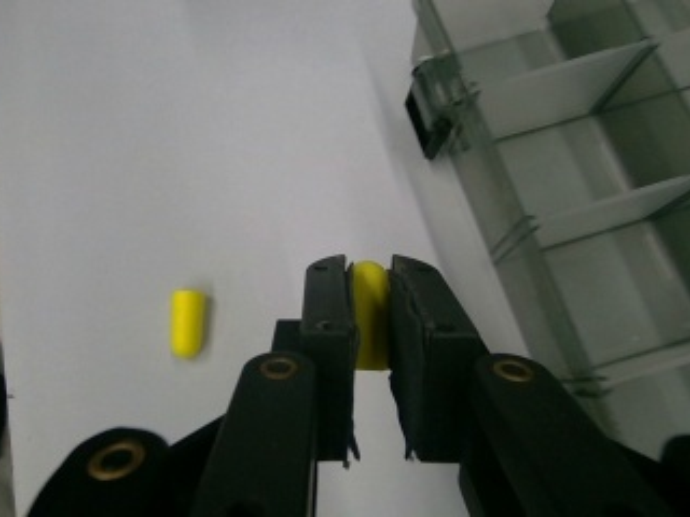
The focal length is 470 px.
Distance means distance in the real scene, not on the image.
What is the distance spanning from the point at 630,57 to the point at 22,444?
256 mm

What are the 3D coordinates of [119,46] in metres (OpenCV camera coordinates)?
(-0.106, -0.100, 0.214)

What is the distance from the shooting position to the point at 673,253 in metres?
0.176

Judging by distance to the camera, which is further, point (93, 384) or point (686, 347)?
point (93, 384)

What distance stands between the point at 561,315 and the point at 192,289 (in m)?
0.129

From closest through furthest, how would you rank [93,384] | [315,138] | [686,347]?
[686,347] < [93,384] < [315,138]

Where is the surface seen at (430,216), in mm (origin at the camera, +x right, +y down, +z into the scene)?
(33, -17, 188)

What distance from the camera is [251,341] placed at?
6.91 inches

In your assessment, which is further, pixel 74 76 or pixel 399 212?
pixel 74 76

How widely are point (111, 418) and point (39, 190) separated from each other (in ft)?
0.338

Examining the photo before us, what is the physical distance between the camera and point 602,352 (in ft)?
0.561

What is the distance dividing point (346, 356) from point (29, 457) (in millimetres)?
161

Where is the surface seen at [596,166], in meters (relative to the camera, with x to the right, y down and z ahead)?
(0.100, -0.037, 0.191)

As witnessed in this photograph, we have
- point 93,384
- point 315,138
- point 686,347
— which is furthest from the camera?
point 315,138

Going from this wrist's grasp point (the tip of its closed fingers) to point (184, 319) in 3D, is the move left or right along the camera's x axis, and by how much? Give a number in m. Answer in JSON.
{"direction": "left", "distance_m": 0.061}

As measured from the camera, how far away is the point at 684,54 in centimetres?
17.2

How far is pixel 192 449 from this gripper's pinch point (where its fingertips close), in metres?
0.061

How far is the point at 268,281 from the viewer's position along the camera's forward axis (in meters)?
0.182

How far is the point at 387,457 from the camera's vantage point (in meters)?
0.164

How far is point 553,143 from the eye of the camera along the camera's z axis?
0.194m

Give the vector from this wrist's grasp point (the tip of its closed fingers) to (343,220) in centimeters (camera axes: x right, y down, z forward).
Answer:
(-0.4, -2.2, 7.5)

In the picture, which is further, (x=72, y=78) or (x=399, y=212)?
(x=72, y=78)

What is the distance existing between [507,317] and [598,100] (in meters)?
0.092

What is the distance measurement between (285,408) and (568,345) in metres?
0.105

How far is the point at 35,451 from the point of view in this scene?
0.165 metres

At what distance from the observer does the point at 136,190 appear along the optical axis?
194mm

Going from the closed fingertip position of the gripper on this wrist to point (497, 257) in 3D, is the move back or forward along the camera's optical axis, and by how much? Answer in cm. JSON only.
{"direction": "forward", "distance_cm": 6.1}
